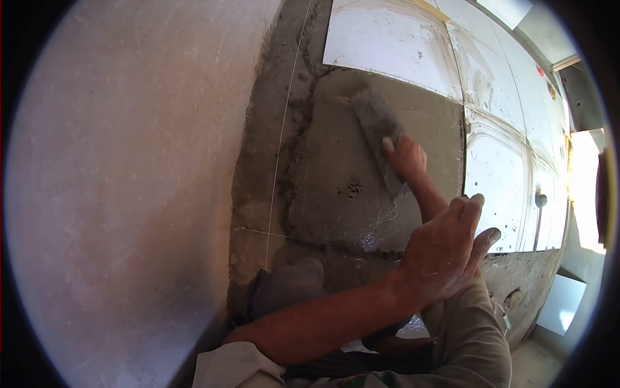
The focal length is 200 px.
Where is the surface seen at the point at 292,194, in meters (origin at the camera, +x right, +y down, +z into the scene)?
(-0.045, -0.010, 0.511)

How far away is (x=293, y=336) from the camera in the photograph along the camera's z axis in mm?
168

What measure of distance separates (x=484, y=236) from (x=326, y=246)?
0.42m

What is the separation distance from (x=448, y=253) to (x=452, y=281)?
30 mm

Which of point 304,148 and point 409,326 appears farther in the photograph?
point 409,326

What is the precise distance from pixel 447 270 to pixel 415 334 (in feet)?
2.27

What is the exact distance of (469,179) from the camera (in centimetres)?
49.4

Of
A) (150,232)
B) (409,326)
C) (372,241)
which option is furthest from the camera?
(409,326)

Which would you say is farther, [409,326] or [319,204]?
[409,326]

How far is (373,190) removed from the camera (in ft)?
1.65

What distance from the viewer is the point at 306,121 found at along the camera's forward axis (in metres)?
0.53

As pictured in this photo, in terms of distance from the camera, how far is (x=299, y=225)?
1.695 feet

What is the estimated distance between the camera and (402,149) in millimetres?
374

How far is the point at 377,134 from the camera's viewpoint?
0.46 meters

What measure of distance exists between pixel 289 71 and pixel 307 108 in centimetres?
15.1

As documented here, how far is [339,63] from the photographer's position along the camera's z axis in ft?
1.58

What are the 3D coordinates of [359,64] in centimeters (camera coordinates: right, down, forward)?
(14.5, -39.7, 47.9)

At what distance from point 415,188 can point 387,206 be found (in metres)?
0.16

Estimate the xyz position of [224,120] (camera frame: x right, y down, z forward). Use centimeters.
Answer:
(-19.1, -17.4, 39.1)

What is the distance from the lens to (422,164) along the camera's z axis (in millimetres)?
364

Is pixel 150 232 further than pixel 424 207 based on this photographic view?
No

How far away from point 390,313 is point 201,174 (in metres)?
0.38

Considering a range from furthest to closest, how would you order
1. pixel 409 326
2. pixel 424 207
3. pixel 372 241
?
1. pixel 409 326
2. pixel 372 241
3. pixel 424 207
